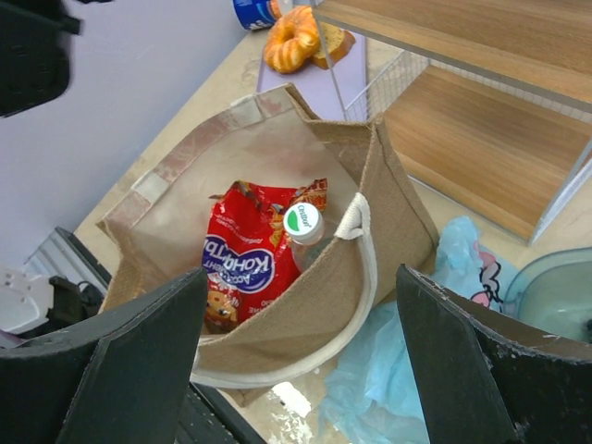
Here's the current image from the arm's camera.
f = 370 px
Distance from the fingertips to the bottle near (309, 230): 15.3 cm.
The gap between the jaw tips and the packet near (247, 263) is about 29.3 cm.
